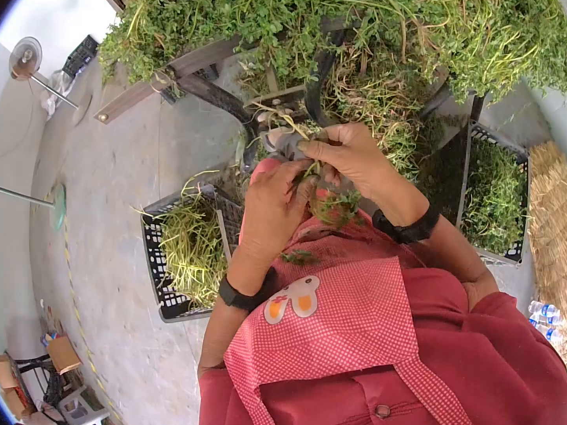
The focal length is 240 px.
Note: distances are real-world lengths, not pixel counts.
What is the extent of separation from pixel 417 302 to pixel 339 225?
0.21 m

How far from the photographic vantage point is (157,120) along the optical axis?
1335 mm

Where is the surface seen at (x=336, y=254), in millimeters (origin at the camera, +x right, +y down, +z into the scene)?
(73, 59, 329)

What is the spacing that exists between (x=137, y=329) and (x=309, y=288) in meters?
1.35

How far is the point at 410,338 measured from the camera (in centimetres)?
16.8

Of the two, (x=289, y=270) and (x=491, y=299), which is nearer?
(x=491, y=299)

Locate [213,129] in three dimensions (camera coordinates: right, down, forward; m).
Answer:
(-0.384, -0.437, 1.202)

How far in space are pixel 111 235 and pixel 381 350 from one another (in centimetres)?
157.9

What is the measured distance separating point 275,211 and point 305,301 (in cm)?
10.0

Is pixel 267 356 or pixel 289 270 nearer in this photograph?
pixel 267 356

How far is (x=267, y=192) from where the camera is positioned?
0.26 metres

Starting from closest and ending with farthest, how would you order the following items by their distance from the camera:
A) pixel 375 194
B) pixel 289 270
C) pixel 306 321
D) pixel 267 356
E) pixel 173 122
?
pixel 267 356 < pixel 306 321 < pixel 375 194 < pixel 289 270 < pixel 173 122

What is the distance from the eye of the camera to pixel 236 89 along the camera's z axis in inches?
47.71

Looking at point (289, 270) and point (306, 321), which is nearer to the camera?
point (306, 321)

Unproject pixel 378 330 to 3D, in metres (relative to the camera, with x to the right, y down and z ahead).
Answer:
(0.082, 0.106, 0.185)

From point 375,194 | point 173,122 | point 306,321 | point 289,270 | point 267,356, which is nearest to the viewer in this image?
point 267,356

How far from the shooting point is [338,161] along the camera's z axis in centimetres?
26.8

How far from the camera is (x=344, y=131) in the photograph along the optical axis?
0.28 m

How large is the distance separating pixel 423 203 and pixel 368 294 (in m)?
0.13

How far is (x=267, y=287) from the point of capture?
353 millimetres

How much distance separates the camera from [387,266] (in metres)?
0.24

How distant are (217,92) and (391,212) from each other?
0.51m

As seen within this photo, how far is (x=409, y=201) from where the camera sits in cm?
25.4
